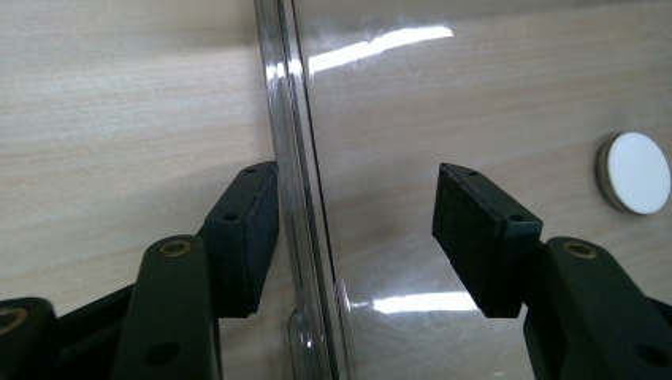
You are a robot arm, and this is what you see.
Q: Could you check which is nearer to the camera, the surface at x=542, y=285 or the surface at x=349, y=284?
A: The surface at x=542, y=285 is closer.
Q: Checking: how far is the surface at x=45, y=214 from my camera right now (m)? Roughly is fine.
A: I'd estimate 0.11 m.
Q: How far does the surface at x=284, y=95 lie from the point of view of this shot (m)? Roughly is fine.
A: It's 0.13 m away.
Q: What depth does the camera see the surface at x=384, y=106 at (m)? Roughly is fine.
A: That's 0.15 m.
